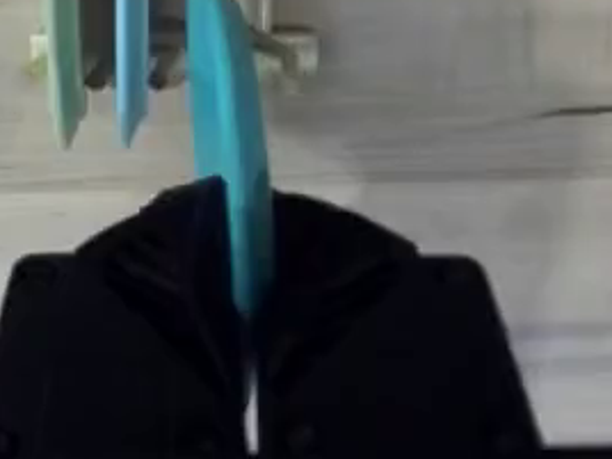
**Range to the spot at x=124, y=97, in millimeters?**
Around 267 millimeters.

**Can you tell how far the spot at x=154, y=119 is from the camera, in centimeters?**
It's roughly 38.4 centimeters from the lens.

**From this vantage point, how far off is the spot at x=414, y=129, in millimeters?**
Estimated at 392 millimeters.

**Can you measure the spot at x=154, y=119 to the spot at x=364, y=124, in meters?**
It comes to 0.098 meters.

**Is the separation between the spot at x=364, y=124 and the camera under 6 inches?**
Nope.

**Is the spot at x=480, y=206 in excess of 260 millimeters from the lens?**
Yep.

